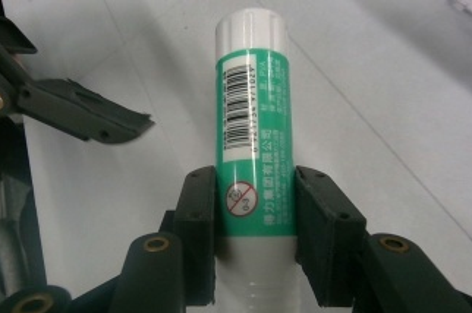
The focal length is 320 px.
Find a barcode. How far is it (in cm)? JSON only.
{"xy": [239, 89], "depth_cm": 8.3}
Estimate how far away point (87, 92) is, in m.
0.116
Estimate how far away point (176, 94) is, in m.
0.199
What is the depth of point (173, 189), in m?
0.177
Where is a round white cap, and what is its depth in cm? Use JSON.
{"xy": [249, 29], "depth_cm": 8.5}
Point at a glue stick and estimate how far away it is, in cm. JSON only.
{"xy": [258, 294], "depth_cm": 7.9}
